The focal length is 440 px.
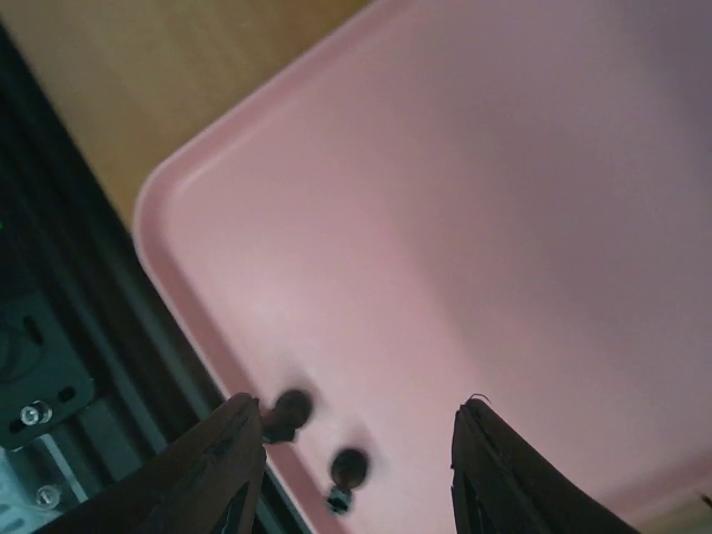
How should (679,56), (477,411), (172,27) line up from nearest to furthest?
(477,411) < (679,56) < (172,27)

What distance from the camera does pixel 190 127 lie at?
194 millimetres

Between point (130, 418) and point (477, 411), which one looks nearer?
point (477, 411)

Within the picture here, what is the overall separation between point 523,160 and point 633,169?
0.041 m

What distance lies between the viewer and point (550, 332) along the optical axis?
0.175 meters

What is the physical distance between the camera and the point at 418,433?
0.618 feet

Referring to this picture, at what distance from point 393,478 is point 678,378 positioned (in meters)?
0.123

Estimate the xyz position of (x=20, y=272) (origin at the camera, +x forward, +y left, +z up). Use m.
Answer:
(0.209, 0.163, -0.003)

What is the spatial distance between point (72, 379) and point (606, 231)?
0.811 feet

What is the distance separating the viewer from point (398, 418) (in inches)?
7.45

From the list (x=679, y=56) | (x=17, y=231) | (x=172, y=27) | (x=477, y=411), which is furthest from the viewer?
(x=17, y=231)

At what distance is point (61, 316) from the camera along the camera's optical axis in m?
0.209

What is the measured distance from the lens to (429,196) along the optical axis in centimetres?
17.8

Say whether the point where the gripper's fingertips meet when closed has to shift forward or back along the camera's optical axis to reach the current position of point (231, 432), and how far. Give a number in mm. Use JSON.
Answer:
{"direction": "back", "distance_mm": 21}

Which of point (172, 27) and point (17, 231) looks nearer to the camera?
point (172, 27)

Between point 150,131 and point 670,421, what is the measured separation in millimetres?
251

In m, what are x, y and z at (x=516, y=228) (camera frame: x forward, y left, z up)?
(0.174, -0.064, 0.015)

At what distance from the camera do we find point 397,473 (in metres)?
0.192

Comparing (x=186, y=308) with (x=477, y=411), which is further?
(x=186, y=308)

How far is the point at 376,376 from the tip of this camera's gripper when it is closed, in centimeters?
9.5

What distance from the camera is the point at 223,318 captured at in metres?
0.197

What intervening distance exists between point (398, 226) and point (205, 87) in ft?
0.346

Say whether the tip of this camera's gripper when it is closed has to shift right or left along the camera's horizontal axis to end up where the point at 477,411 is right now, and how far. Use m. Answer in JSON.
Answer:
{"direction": "right", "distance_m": 0.022}

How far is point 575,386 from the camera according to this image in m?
0.175

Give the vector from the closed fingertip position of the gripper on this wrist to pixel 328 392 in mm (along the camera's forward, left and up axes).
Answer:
(98, 13, -22)

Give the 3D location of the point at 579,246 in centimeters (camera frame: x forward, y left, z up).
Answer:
(17.0, -8.7, 0.8)

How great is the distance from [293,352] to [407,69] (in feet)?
0.421
